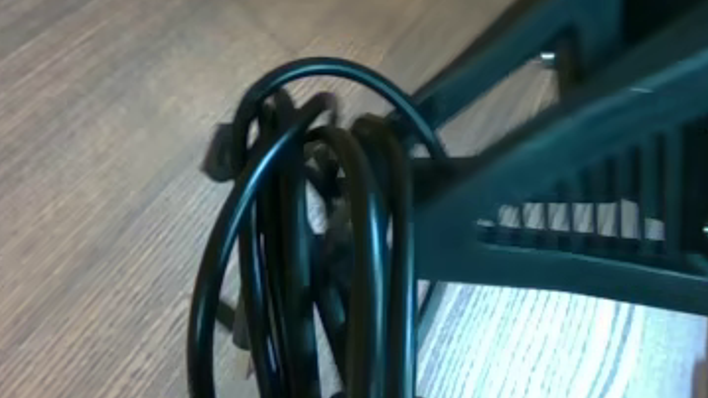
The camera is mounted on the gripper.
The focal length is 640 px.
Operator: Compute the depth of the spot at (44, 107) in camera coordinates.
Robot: Depth: 31.9 cm.
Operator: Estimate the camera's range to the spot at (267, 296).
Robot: Looks like 10.5 cm.
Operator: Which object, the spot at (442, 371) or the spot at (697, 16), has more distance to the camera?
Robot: The spot at (442, 371).
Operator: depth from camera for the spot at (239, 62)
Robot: Roughly 38.8 cm.
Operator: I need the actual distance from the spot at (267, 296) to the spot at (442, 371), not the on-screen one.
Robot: approx 27.7 cm
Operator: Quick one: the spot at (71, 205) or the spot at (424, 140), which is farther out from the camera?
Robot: The spot at (71, 205) sits farther back.
